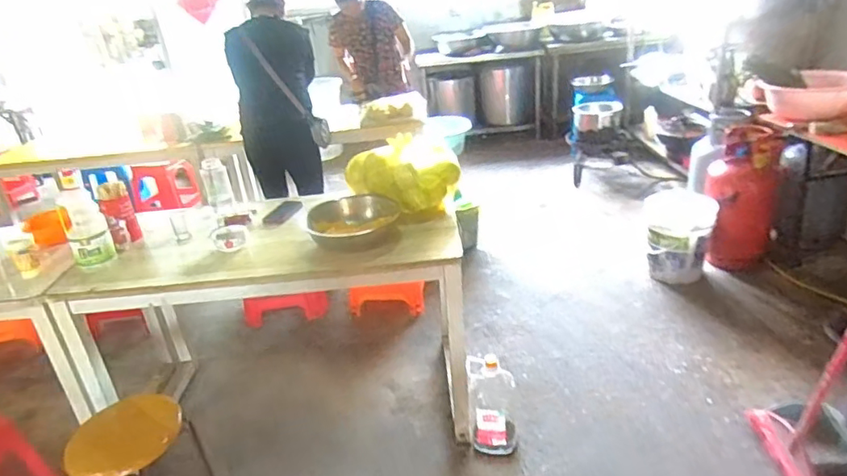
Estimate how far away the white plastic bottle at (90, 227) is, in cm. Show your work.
Edges: (71, 189), (99, 264)
Physical size ≈ 23.2 cm
Size in the image = √((99 - 71)² + (264 - 189)²) = 80 px
Focal length ≈ 550 px
Depth = focal length · physical size / size in the image = 550 · 23.2 / 80 = 159.5 cm
